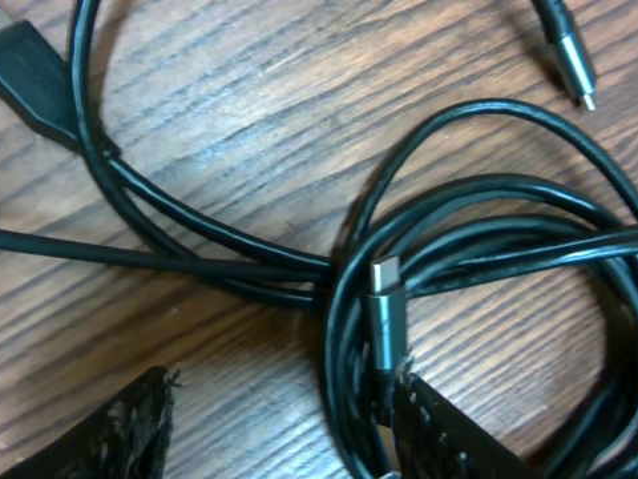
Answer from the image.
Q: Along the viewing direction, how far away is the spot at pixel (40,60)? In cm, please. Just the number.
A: 9.8
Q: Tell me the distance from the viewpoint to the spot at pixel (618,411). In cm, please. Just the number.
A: 14.4
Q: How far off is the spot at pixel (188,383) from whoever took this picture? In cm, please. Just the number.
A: 11.6
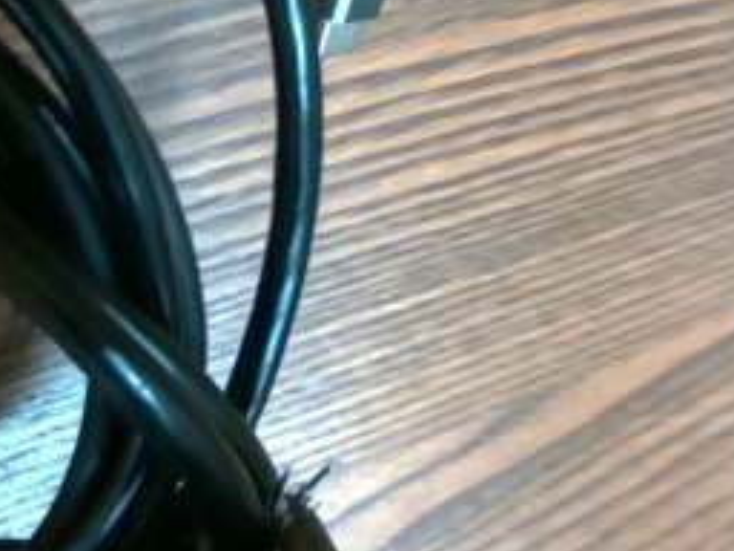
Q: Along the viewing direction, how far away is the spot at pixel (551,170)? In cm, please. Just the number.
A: 16.9
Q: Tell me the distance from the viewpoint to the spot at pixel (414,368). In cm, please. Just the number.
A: 17.3
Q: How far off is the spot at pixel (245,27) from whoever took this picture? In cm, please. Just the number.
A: 13.2
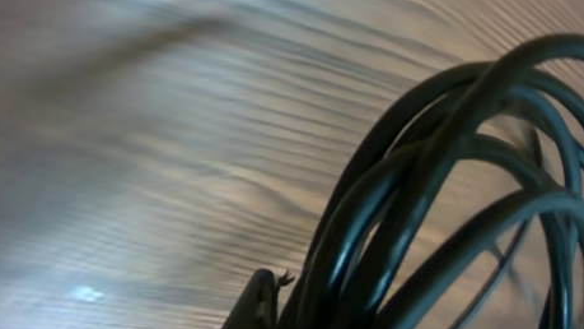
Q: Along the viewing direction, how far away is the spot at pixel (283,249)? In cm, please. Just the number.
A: 24.0
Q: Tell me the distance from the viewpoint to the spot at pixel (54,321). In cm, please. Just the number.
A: 20.2
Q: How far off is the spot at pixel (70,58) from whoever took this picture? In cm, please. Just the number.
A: 16.5
